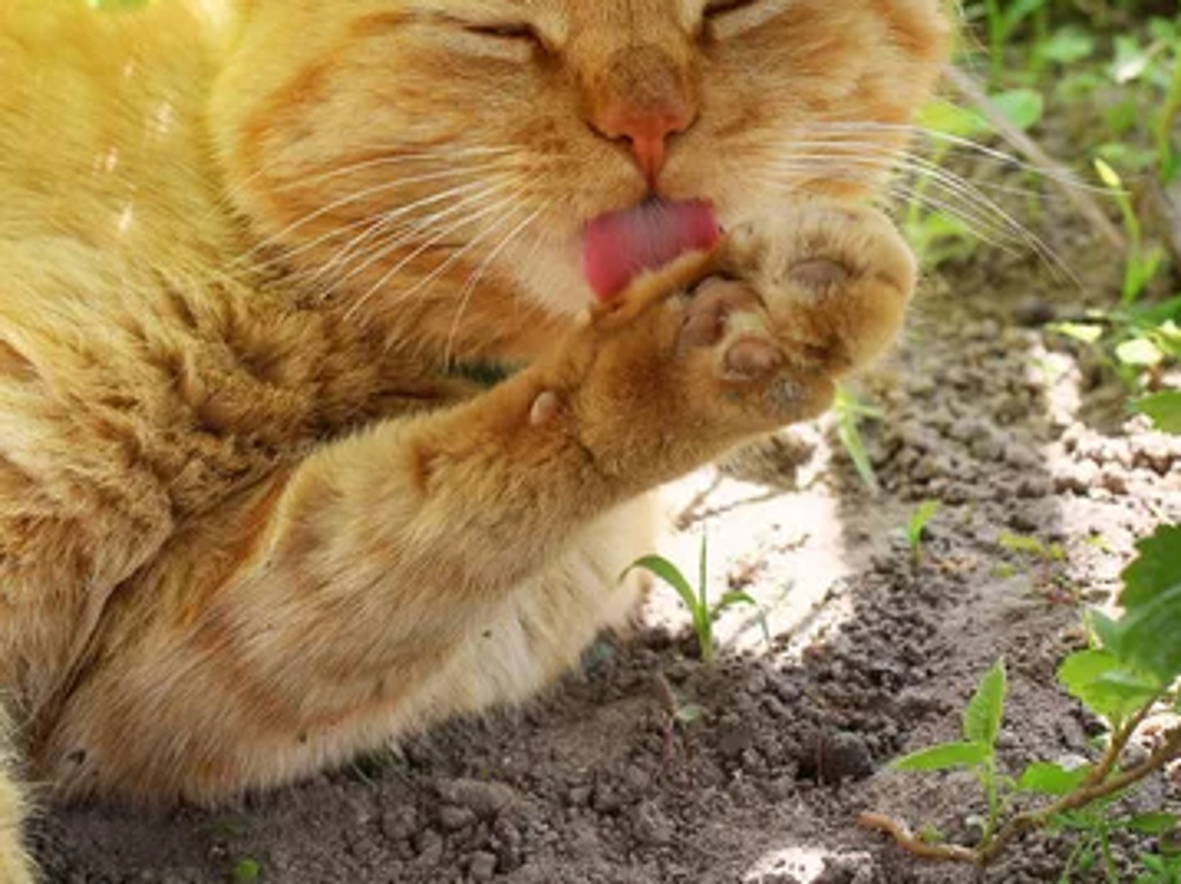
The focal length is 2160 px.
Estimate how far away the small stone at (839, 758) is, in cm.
230.1
